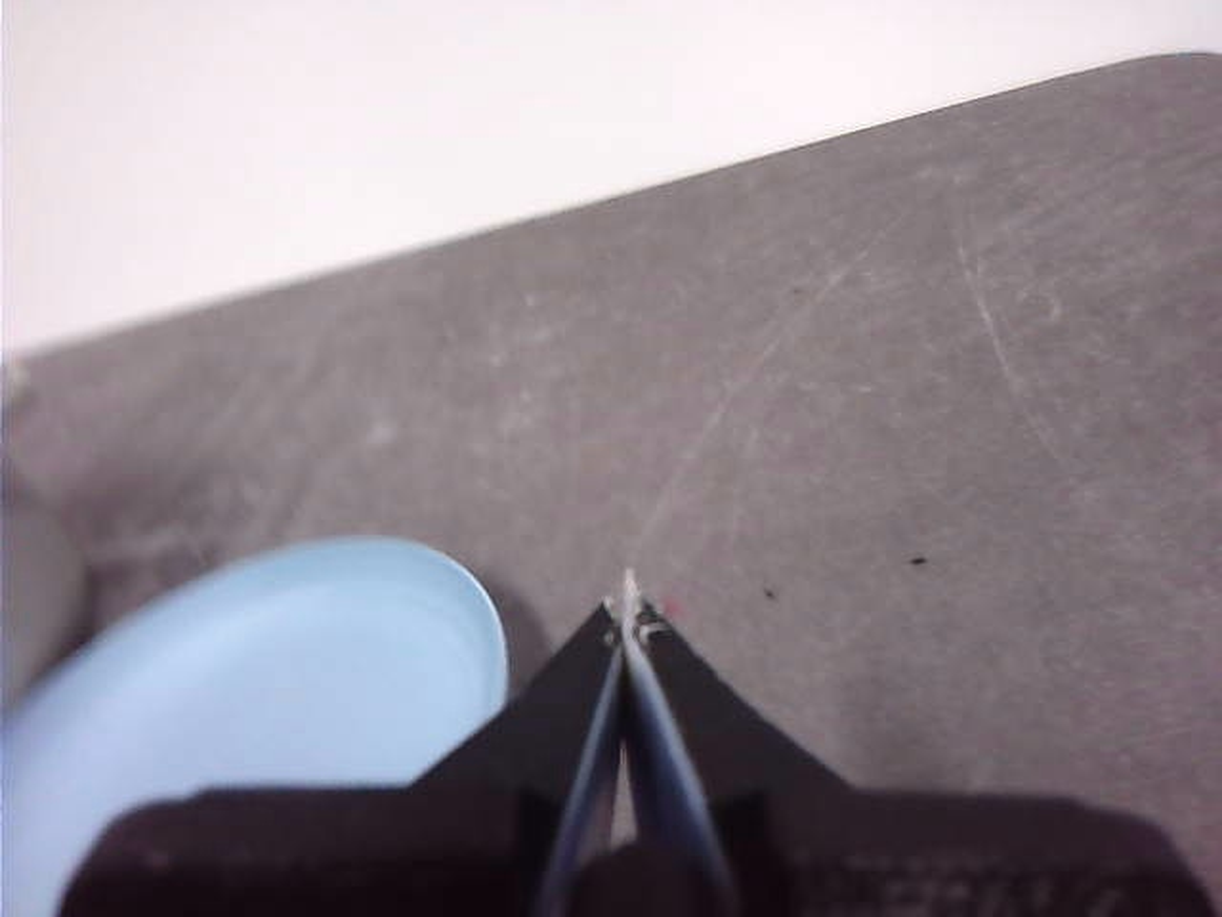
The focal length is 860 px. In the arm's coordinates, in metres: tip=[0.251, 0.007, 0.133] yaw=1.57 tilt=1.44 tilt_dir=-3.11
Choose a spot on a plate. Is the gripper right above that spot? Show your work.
Plate: at (251, 669)
Spot straight below the gripper: below the picture
Gap right in the picture ~ -0.176 m
Gap up in the picture ~ 0.151 m
Picture right, in the arm's axes = (cos(yaw), sin(yaw)) = (cos(1.57), sin(1.57)) = (0.001, 1.000)
Picture up, in the arm's axes = (-sin(yaw), cos(yaw)) = (-1.000, 0.001)
Move = gap right * picture right + gap up * picture up = -0.176 * (0.001, 1.000) + 0.151 * (-1.000, 0.001) = (-0.151, -0.176) m
Target = tip + move = (0.251, 0.007) + (-0.151, -0.176) = (0.100, -0.169) m
Length of the move = sqrt((-0.151)**2 + (-0.176)**2) = 0.232 m
Lined up (within 0.02 m)? 0.232 >= 0.02, so no
